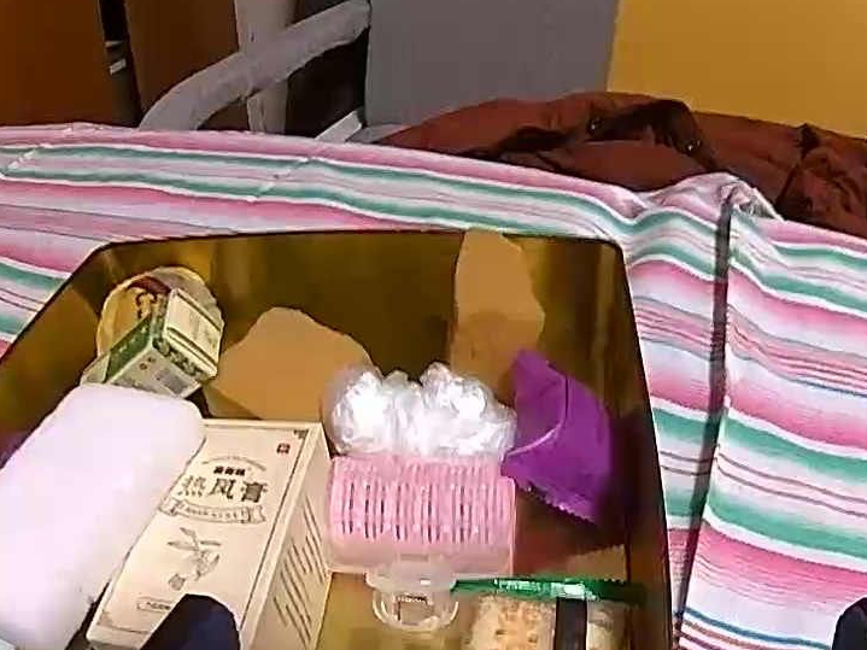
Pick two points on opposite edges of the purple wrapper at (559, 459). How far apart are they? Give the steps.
Actual span ≈ 5.0 cm
Edge pixels: (554, 511), (569, 375)
Span in the image = √((569 − 554)² + (511 − 375)²) = 137 px
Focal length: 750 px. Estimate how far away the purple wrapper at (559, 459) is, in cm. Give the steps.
Depth = focal length × actual span ÷ span in the image = 750 × 5.0 ÷ 137 = 27.4 cm
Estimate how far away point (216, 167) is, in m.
0.52
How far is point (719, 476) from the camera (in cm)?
29.1
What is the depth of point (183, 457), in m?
0.22
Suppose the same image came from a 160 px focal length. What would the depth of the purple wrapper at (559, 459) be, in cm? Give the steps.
Depth = focal length × actual span ÷ span in the image = 160 × 5.0 ÷ 137 = 5.8 cm
